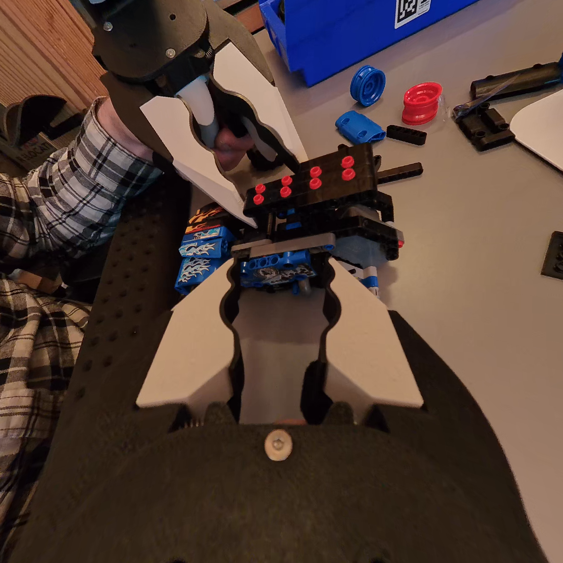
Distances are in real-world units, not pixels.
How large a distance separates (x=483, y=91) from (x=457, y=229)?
146 mm

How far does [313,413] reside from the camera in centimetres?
15.1

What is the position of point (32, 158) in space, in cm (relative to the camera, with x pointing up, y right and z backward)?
(107.5, -217.2, -206.4)

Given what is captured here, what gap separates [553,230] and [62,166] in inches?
18.31

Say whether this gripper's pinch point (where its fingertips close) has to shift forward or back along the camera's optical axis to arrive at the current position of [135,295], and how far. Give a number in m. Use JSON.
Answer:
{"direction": "forward", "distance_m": 0.072}

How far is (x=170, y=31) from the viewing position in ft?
0.48

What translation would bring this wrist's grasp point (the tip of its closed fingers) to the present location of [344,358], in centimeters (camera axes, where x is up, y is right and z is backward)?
(-3.9, 1.9, 8.0)

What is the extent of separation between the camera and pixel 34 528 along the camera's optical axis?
0.04 metres

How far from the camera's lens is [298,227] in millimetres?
139

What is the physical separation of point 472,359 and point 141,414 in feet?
0.54

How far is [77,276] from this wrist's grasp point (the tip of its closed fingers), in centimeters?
50.2

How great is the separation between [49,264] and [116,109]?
1.103 ft

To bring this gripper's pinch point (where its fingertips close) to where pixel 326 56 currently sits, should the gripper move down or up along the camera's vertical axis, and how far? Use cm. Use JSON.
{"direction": "up", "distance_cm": 26.6}

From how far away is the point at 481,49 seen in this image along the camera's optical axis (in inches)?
9.67

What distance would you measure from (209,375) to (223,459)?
2.4 centimetres

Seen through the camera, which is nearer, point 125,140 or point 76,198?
point 125,140

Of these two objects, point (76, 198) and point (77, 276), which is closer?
point (76, 198)

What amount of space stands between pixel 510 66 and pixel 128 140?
14.81 inches

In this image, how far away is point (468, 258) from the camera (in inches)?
6.37

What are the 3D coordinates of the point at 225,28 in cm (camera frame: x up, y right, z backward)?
(16.2, -3.6, -15.2)

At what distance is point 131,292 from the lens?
228 millimetres

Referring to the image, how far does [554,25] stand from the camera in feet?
0.74

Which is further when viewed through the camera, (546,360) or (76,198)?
(76,198)

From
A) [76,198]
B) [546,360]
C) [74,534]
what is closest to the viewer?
[74,534]

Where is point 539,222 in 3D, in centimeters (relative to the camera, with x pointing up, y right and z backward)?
(3.9, 17.1, -15.7)

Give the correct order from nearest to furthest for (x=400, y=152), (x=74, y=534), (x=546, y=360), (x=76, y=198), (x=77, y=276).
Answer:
(x=74, y=534)
(x=546, y=360)
(x=400, y=152)
(x=76, y=198)
(x=77, y=276)

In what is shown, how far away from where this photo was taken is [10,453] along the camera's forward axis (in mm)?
169
